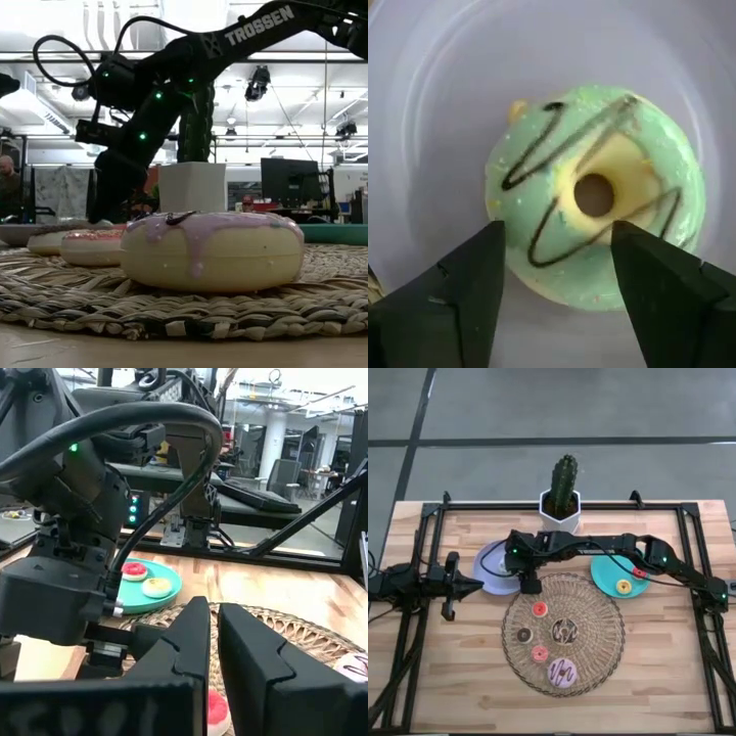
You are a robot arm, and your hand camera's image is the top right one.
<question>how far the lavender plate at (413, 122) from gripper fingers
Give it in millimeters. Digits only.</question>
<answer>75</answer>
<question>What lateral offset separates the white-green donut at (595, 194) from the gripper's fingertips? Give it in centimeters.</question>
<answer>1.3 right</answer>
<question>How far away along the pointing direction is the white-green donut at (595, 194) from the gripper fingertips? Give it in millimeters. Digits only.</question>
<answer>23</answer>
